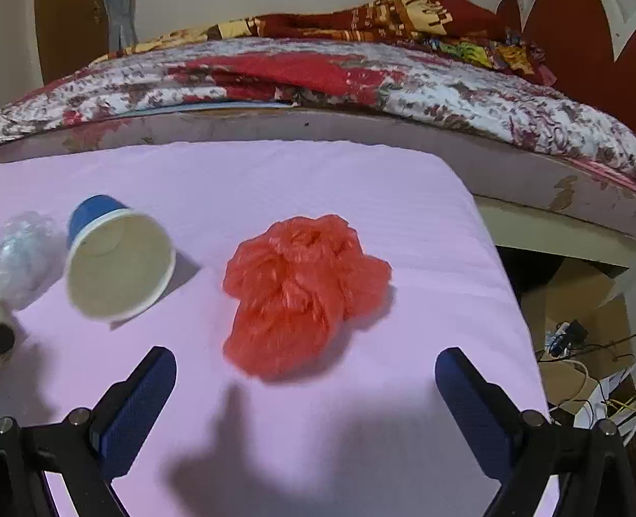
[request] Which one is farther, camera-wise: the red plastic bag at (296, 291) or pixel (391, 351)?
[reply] Pixel (391, 351) lies farther out.
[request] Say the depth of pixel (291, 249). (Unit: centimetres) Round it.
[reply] It's about 15 cm away.
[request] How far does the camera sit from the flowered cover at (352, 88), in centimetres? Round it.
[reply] Estimated at 37 cm.
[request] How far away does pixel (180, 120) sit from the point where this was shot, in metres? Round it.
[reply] It's about 0.39 m away.
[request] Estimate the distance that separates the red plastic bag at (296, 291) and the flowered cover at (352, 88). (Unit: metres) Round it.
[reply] The distance is about 0.33 m.
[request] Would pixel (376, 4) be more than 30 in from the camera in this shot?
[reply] Yes.
